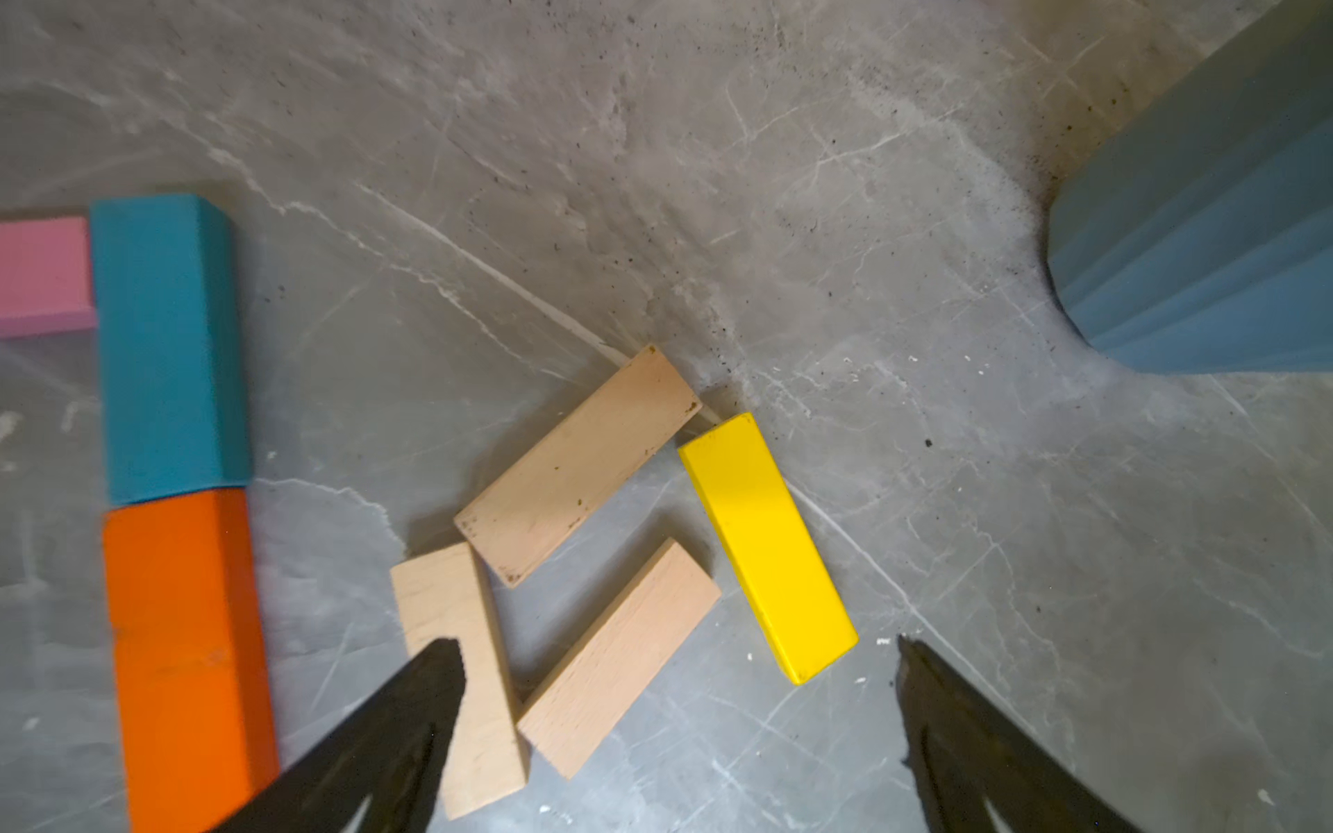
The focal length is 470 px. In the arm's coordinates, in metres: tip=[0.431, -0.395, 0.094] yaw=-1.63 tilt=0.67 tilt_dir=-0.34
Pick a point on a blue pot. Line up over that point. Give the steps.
Blue pot: at (1212, 216)
Going straight down, the gripper lands at: (627, 593)
Offset right in the image ≈ 0.192 m
Offset up in the image ≈ 0.120 m
Image right, in the arm's axes = (cos(yaw), sin(yaw)) = (cos(-1.63), sin(-1.63)) = (-0.059, -0.998)
Image up, in the arm's axes = (-sin(yaw), cos(yaw)) = (0.998, -0.059)
Move = offset right * image right + offset up * image up = 0.192 * (-0.059, -0.998) + 0.120 * (0.998, -0.059) = (0.108, -0.199) m
New position = tip + move = (0.431, -0.395) + (0.108, -0.199) = (0.539, -0.594) m
Distance to move = sqrt(0.108^2 + (-0.199)^2) = 0.226 m
Lined up already (within 0.02 m)? 0.226 >= 0.02, so no
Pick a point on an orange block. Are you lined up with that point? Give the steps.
Orange block: at (181, 563)
Going straight down, the gripper lands at: (627, 593)
Offset right in the image ≈ -0.132 m
Offset up in the image ≈ 0.013 m
Image right, in the arm's axes = (cos(yaw), sin(yaw)) = (cos(-1.63), sin(-1.63)) = (-0.059, -0.998)
Image up, in the arm's axes = (-sin(yaw), cos(yaw)) = (0.998, -0.059)
Move = offset right * image right + offset up * image up = -0.132 * (-0.059, -0.998) + 0.013 * (0.998, -0.059) = (0.021, 0.131) m
New position = tip + move = (0.431, -0.395) + (0.021, 0.131) = (0.452, -0.264) m
Distance to move = sqrt(0.021^2 + 0.131^2) = 0.133 m
Lined up (within 0.02 m)? 0.133 >= 0.02, so no
